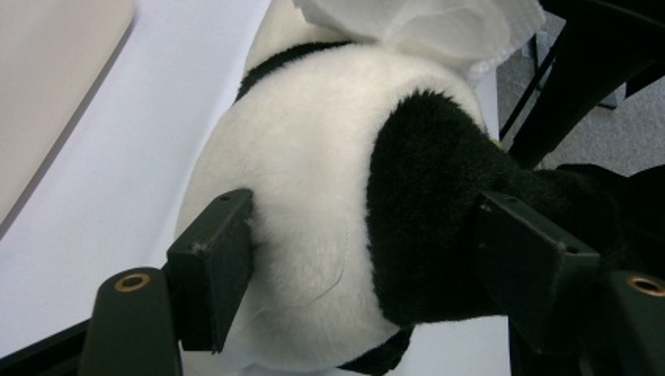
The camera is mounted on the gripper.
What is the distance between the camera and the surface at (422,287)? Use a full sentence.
As far as I can tell, the surface at (422,287) is 91 mm from the camera.
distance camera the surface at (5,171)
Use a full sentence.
Measured from the camera, the surface at (5,171) is 190 mm away.
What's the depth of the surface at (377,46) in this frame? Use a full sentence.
Looking through the camera, the surface at (377,46) is about 129 mm away.
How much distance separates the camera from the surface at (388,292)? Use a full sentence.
The depth at the surface at (388,292) is 92 mm.
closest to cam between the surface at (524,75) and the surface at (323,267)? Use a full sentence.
Between the surface at (524,75) and the surface at (323,267), the lens is nearest to the surface at (323,267).
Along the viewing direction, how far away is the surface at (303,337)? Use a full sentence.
The surface at (303,337) sits 98 mm from the camera.
